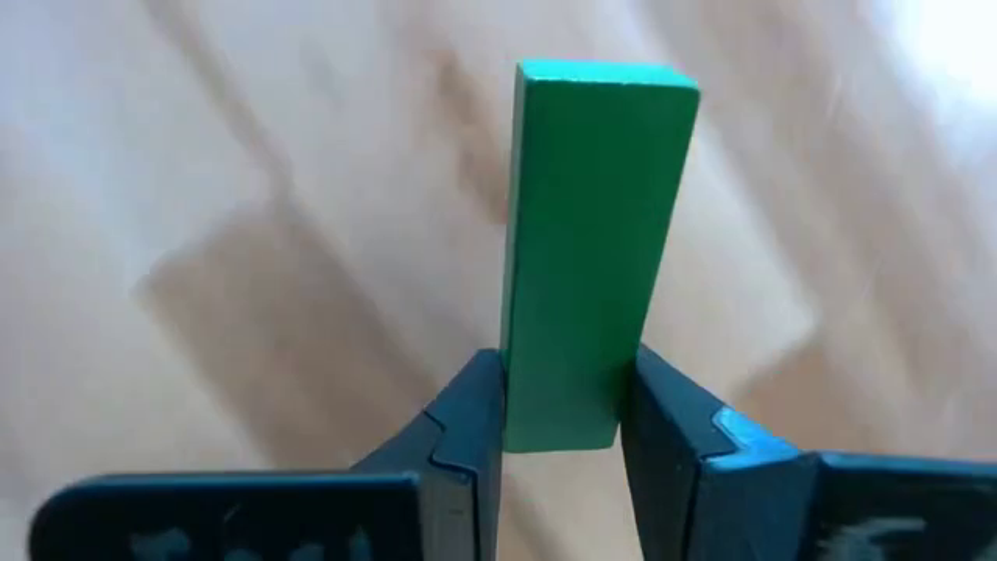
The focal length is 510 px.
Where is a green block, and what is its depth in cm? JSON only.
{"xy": [603, 114], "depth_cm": 6.8}
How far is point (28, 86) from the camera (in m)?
0.11
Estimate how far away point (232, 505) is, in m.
0.04
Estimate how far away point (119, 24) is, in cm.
11.1
